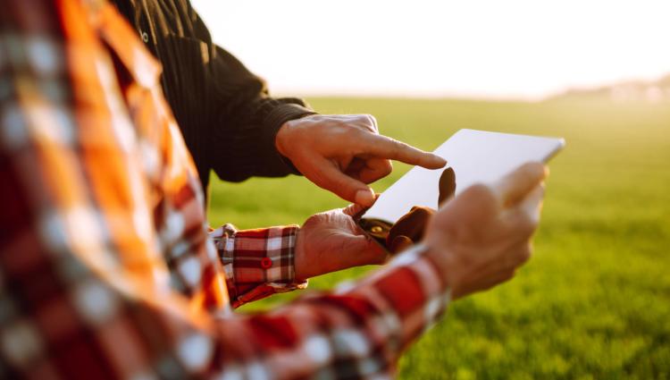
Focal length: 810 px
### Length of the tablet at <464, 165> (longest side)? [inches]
9.0 in

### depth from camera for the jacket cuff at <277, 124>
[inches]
39.6 in

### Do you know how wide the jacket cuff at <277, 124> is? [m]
0.070 m

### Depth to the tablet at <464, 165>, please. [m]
0.861 m

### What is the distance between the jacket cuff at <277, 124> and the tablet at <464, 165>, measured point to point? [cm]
26.0 cm

